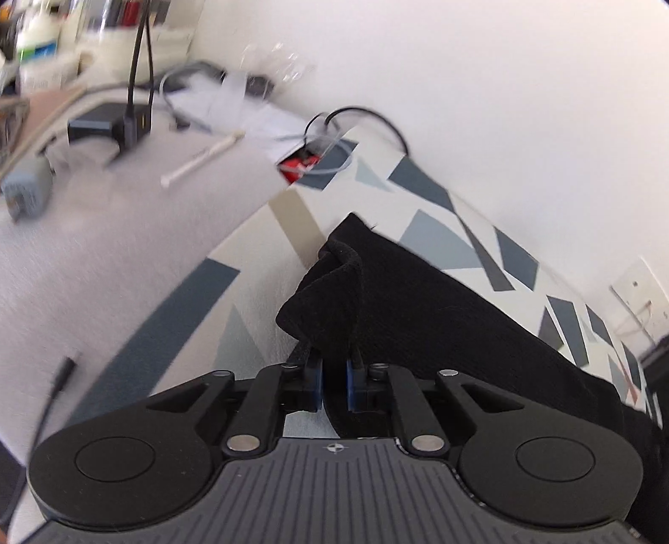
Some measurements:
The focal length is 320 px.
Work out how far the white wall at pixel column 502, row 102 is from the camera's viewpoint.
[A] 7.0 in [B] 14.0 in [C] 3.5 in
[B] 14.0 in
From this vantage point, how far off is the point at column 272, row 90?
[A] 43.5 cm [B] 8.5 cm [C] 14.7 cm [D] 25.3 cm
[A] 43.5 cm
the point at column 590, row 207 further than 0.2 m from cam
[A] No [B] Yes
[B] Yes
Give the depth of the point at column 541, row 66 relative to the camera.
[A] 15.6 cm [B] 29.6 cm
[B] 29.6 cm
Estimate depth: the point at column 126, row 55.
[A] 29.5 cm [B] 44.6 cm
[A] 29.5 cm
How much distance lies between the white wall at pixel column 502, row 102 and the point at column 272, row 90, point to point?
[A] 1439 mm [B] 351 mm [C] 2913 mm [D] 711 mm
[B] 351 mm
